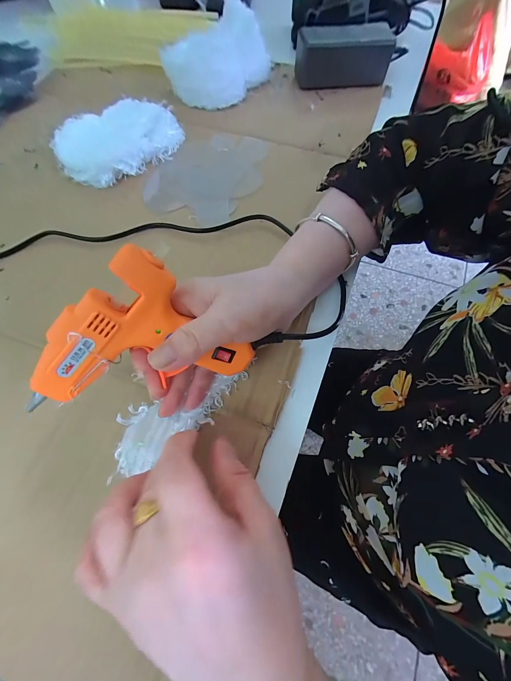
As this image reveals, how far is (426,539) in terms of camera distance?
15.6 centimetres

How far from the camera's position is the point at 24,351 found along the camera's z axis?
265mm

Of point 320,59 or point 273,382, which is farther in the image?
point 320,59

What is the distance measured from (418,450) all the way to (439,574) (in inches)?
3.05

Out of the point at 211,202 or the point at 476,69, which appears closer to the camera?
the point at 211,202

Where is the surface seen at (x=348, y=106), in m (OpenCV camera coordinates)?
(0.137, -0.341, 0.404)

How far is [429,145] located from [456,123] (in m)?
0.020

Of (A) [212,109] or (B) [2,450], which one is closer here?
(B) [2,450]

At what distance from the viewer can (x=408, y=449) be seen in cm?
21.4

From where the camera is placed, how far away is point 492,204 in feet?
0.647

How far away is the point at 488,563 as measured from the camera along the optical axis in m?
0.127

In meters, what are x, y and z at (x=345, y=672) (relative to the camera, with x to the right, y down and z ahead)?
(0.243, 0.897, 0.735)

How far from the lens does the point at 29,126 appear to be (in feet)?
1.354

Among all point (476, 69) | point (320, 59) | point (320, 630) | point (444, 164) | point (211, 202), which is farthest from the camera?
point (476, 69)

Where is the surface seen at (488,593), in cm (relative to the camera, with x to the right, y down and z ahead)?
(11.0, 12.0, 12.6)

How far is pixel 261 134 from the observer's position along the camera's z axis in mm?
428

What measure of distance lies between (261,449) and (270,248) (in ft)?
0.696

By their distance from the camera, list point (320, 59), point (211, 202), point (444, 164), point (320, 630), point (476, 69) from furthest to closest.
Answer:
1. point (476, 69)
2. point (320, 630)
3. point (320, 59)
4. point (211, 202)
5. point (444, 164)

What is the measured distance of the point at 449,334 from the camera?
201 mm

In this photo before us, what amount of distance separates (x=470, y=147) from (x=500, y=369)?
0.523ft

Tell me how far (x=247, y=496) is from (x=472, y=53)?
2287mm

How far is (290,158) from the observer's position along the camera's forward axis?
14.49 inches

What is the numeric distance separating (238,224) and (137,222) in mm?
114
